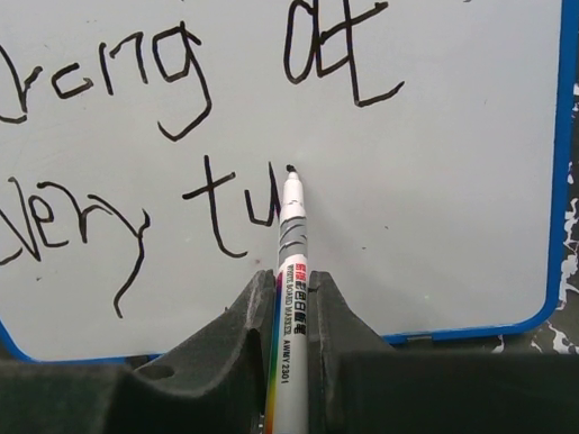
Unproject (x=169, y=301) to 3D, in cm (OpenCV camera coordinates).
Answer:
(-6.2, 4.4, 25.5)

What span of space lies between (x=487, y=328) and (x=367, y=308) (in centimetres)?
6.1

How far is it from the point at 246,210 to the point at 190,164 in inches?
1.27

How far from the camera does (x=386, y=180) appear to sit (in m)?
0.209

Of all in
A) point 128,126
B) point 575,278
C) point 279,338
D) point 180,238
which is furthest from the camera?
point 575,278

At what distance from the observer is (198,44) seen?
0.193 metres

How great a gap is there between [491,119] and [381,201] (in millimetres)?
57

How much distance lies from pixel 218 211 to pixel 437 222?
0.328 ft

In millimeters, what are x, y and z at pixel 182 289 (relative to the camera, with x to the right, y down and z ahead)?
(-54, 37, 251)

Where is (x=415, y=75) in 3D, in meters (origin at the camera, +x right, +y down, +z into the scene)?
(0.049, -0.055, 0.187)

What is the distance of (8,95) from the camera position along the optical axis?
0.697 feet

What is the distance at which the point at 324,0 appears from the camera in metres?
0.179

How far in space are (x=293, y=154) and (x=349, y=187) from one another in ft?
0.092

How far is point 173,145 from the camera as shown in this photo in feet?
0.704

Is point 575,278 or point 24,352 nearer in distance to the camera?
point 575,278

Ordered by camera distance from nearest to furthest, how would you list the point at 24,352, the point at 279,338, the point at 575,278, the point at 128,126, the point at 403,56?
1. the point at 279,338
2. the point at 403,56
3. the point at 128,126
4. the point at 575,278
5. the point at 24,352

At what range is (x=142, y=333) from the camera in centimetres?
26.7

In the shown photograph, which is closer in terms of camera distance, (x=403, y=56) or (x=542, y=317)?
(x=403, y=56)

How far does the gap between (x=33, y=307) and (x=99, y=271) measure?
49mm

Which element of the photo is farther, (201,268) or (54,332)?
(54,332)

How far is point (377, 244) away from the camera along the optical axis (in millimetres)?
225

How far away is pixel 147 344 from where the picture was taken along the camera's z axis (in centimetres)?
27.0

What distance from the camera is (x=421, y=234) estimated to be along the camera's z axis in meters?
0.220
